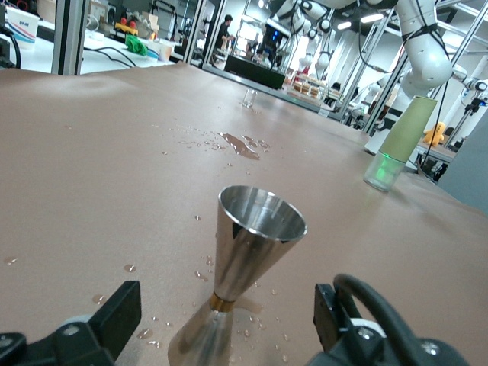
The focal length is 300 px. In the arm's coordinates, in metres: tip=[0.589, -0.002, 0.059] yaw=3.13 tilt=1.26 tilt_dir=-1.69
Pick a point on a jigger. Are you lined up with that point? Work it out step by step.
Jigger: pixel (258, 240)
Spot straight below the gripper: (224, 307)
Offset right in the picture ≈ 0.000 m
Offset up in the picture ≈ -0.016 m, ignoring height (the point only appears above the landing spot because of the viewpoint)
Picture right, in the arm's axes = (cos(yaw), sin(yaw)) = (cos(3.13), sin(3.13)) = (-1.000, 0.012)
Picture up, in the arm's axes = (-sin(yaw), cos(yaw)) = (-0.012, -1.000)
Move = offset right × picture right + offset up × picture up = 0.000 × (-1.000, 0.012) + (-0.016) × (-0.012, -1.000) = (0.000, 0.016) m
Target = tip + move = (0.589, -0.002) + (0.000, 0.016) = (0.589, 0.014) m
Distance to move = √(0.000² + 0.016²) = 0.016 m
Lined up (within 0.02 m)? 0.016 < 0.02, so yes
